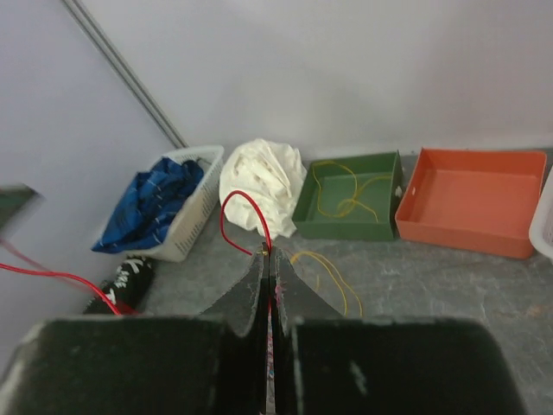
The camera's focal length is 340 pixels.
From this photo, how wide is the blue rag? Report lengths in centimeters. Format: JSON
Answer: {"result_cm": 11.7}
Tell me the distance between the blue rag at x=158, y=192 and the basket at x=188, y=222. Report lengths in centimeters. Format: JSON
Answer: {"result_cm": 10.7}
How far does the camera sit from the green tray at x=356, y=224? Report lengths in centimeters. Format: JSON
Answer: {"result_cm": 61.6}
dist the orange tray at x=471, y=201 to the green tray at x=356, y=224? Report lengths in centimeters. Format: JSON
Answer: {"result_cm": 21.4}
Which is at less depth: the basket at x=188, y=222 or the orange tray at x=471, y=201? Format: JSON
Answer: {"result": "orange tray"}
